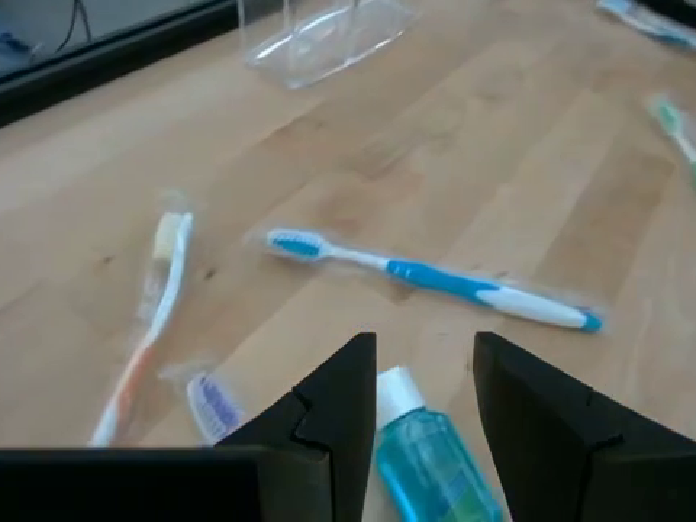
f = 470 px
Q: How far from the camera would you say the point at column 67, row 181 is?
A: Close to 10.5 in.
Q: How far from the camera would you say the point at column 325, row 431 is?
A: Close to 2.5 in.
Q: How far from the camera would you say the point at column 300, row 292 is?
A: Close to 9.4 in.
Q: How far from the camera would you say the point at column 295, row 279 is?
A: Close to 9.5 in.
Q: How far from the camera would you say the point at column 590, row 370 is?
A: Close to 8.9 in.
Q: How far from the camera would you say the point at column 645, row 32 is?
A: Close to 18.6 in.
